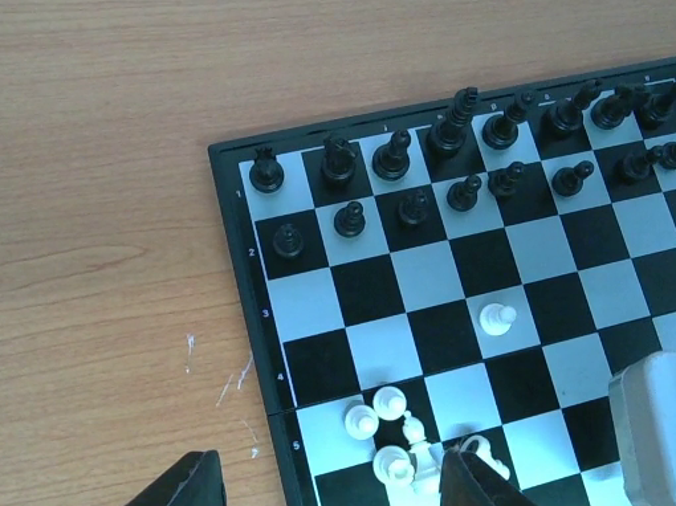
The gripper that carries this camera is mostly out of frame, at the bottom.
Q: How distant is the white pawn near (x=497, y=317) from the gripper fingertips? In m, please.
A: 0.184 metres
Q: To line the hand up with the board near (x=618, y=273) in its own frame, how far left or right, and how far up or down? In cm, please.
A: Right 15.1 centimetres / down 3.2 centimetres
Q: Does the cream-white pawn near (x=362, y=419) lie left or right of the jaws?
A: Right
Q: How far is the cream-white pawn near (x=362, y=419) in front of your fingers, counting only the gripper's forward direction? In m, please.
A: 0.124 metres
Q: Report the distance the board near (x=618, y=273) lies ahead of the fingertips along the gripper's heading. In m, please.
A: 0.181 metres
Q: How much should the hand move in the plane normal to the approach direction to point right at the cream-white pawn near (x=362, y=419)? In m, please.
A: Right 0.014 metres / down 0.082 metres
